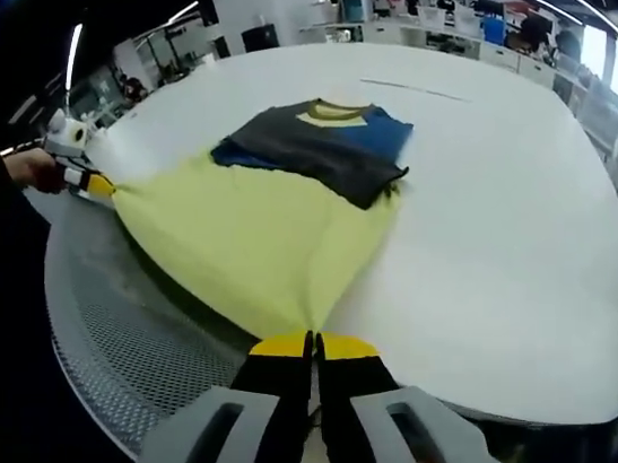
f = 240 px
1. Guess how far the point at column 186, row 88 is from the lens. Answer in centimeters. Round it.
95 cm
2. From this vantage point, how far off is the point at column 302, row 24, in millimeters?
2154 mm
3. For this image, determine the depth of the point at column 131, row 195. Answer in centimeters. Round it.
28 cm
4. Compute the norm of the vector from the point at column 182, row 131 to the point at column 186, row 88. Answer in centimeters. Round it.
66 cm
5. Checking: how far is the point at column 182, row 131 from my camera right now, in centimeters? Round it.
55 cm
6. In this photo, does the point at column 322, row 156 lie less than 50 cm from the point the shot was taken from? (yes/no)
yes
